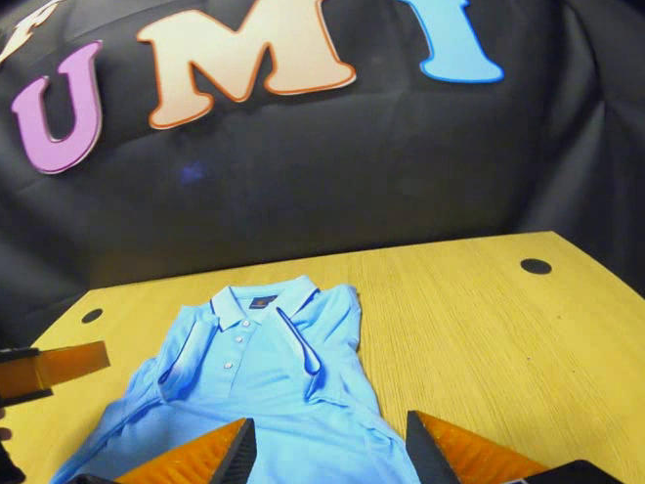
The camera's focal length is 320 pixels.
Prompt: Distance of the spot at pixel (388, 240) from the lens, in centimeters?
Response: 58.2 centimeters

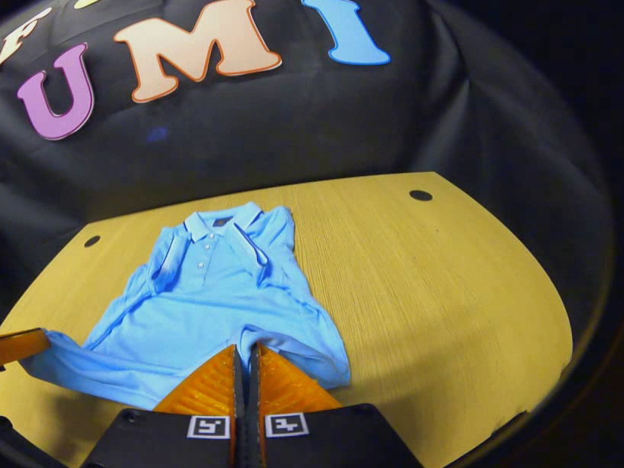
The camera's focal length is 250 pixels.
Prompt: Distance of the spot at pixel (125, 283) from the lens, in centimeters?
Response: 33.2 centimeters

